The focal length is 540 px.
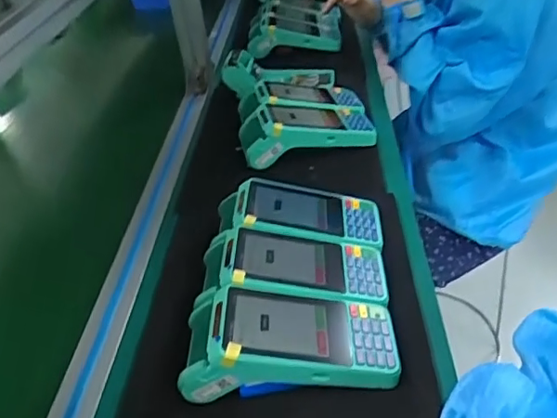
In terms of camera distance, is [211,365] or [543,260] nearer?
[211,365]

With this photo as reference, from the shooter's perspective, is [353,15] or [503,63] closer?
[503,63]

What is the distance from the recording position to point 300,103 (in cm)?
69.9

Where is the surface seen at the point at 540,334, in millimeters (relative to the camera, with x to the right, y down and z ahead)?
(197, 95, 399)

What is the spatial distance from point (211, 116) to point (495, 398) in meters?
0.535

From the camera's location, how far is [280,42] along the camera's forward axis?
87.1 centimetres

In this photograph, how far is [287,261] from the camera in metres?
0.481

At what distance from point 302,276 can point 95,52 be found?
0.875 meters

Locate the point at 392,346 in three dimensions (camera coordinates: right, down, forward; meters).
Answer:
(0.091, 0.110, 0.429)

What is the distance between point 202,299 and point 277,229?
99mm

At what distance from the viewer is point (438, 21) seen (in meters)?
0.680

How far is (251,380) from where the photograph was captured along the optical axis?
1.343 ft

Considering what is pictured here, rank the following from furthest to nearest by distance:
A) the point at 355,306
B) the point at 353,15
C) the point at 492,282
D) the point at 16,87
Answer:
the point at 492,282
the point at 16,87
the point at 353,15
the point at 355,306

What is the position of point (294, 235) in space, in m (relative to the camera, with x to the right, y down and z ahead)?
(0.016, 0.025, 0.516)

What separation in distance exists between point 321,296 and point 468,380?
0.138 meters

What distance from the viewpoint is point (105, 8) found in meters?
0.972

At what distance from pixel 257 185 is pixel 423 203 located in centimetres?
42.7

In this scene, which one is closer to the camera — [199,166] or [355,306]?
[355,306]

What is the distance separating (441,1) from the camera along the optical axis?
2.218ft

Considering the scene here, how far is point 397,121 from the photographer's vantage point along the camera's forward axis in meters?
1.025

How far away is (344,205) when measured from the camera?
1.832 feet

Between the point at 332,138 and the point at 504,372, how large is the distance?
375 mm

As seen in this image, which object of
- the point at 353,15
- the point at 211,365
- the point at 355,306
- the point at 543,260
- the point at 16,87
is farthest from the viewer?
the point at 543,260
